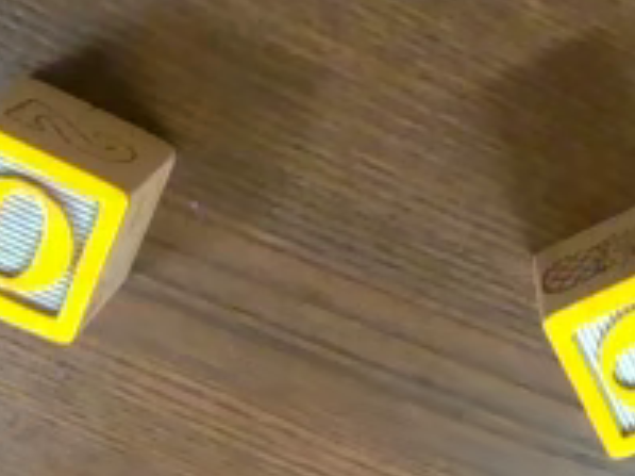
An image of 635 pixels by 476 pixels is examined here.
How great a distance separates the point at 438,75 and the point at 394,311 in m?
0.046

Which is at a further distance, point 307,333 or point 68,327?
point 307,333

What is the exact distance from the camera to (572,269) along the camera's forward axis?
177 mm

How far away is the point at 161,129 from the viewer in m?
0.196

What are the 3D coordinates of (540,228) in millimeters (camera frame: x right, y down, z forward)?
(42, -2, 192)

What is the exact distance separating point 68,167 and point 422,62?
2.46 inches

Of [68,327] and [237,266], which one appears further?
[237,266]

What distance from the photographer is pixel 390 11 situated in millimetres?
183

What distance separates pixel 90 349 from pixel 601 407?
0.336ft

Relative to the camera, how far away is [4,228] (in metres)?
0.173

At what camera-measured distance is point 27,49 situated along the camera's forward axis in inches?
7.70

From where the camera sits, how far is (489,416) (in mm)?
206

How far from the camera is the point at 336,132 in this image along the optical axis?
0.192 m

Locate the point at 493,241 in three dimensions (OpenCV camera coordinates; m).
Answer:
(0.033, 0.001, 0.194)

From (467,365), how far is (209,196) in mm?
59

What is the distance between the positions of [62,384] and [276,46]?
8.2 centimetres

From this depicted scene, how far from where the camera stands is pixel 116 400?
0.710ft

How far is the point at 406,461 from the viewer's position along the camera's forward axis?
21.1 centimetres

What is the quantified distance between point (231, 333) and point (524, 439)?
63 millimetres

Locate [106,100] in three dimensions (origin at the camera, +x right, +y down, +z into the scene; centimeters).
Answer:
(-3.7, -2.4, 19.6)
